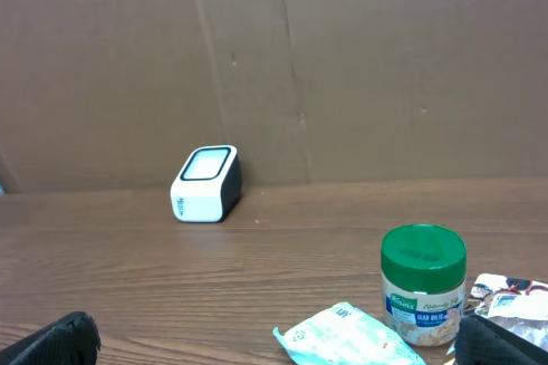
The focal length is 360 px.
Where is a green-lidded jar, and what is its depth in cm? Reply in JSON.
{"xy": [423, 282], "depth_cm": 27.3}
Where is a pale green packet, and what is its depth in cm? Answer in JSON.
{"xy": [352, 352], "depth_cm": 27.9}
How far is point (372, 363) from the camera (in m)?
0.261
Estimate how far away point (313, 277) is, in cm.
41.0
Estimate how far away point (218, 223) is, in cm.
56.8
